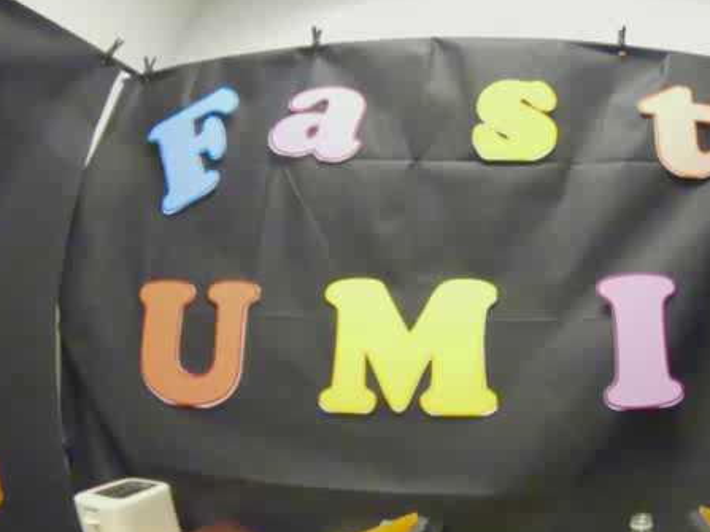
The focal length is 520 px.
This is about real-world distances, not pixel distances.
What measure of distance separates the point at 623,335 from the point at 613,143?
1.662 feet

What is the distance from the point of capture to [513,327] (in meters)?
0.967

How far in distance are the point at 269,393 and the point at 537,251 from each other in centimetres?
65.2

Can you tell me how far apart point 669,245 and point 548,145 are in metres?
0.374

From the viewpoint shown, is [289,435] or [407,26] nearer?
[289,435]

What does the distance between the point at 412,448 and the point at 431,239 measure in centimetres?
48.8

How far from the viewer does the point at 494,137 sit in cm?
110.4

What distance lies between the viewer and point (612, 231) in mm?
958

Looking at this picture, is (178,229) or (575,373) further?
(178,229)

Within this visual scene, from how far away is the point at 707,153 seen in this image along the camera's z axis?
36.88 inches

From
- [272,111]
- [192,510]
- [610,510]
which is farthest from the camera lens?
[272,111]

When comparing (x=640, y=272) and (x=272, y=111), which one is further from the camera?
(x=272, y=111)

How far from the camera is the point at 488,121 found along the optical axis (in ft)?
3.680

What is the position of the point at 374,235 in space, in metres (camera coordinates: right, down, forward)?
(0.039, -0.072, 1.096)

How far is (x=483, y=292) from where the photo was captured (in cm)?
100.6

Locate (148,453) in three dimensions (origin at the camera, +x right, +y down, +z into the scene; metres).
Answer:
(-0.522, 0.449, 1.057)

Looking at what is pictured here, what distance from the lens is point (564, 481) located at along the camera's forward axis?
0.836 metres

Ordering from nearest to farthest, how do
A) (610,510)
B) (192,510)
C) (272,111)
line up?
(610,510)
(192,510)
(272,111)

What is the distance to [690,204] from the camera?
36.32 inches

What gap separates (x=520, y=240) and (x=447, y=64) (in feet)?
1.877

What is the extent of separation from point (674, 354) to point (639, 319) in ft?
0.359

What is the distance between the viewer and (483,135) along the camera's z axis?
3.648 ft

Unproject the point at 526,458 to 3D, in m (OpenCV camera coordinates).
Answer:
(0.310, 0.420, 0.872)
